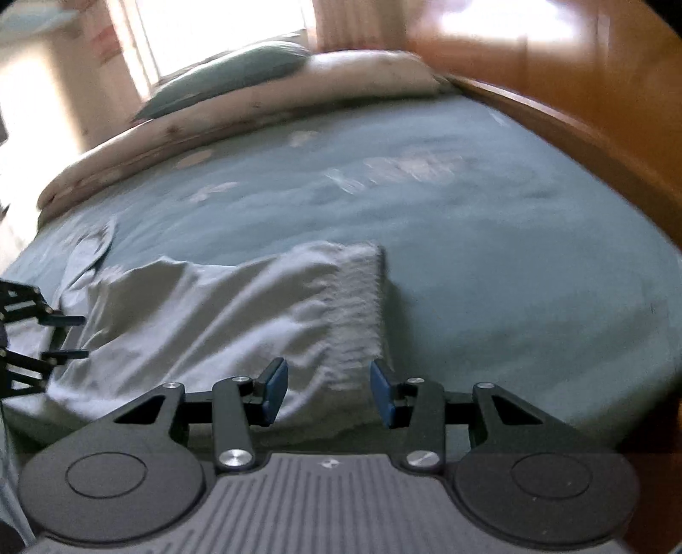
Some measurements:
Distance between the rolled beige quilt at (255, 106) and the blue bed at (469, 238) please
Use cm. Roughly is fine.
87 cm.
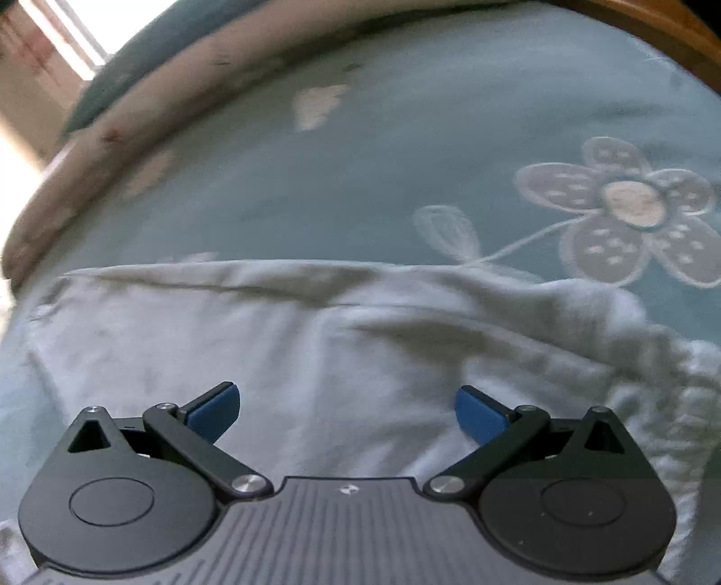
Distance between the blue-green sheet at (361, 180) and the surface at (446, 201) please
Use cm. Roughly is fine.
7 cm.
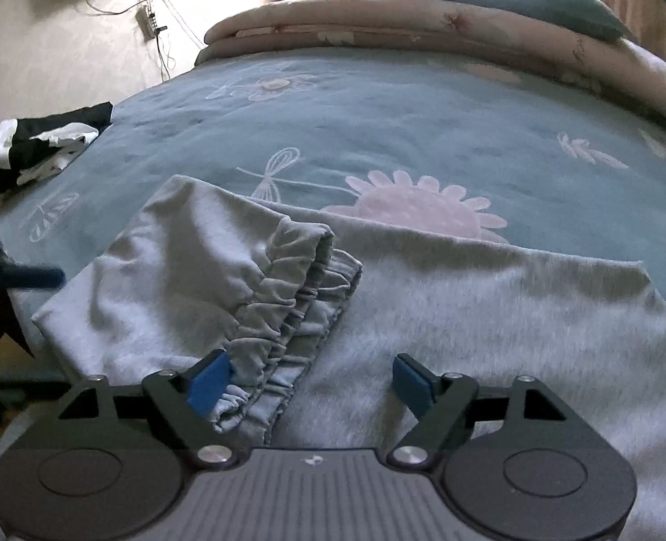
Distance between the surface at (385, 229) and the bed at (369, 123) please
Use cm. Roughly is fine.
22 cm.
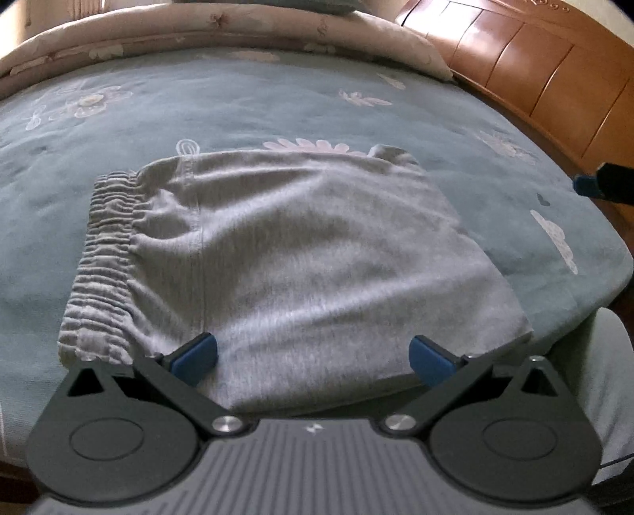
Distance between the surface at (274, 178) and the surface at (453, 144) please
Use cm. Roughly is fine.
41 cm.
